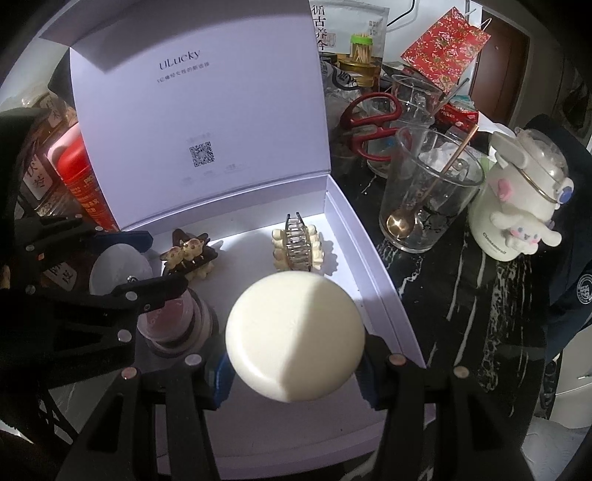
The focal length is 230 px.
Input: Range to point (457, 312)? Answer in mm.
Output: 186 mm.
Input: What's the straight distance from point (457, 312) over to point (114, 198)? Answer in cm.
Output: 36.4 cm.
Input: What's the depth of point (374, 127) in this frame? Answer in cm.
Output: 20.8 cm.
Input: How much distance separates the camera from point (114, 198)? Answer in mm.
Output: 166 mm.
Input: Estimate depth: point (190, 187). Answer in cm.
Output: 18.5 cm.
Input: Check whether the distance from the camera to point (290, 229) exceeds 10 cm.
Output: Yes.
